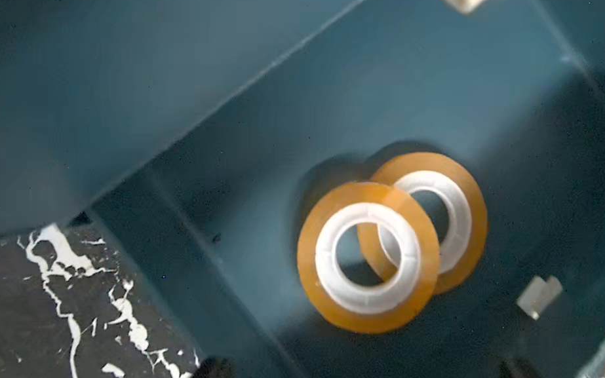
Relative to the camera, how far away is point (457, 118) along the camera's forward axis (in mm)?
201

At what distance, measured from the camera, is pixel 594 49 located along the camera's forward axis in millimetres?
182

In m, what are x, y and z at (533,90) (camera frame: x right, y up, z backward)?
(0.115, 0.046, -0.200)

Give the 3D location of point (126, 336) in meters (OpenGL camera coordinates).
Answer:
(-0.089, -0.070, -0.259)

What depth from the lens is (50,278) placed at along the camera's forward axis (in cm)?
25.9

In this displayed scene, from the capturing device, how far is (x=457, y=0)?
0.068 metres

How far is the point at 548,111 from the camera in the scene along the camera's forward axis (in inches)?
7.96

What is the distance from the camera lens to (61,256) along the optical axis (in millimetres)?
259

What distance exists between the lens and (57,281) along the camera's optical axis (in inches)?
10.19

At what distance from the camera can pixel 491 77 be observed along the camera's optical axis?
0.650 ft

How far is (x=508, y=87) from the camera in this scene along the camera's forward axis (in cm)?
19.9
